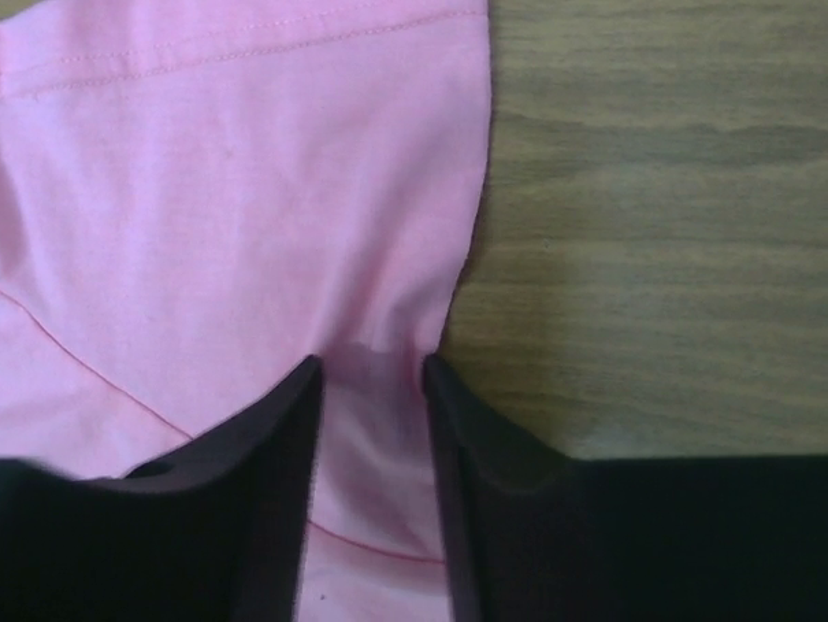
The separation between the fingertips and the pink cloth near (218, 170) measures 8 centimetres.
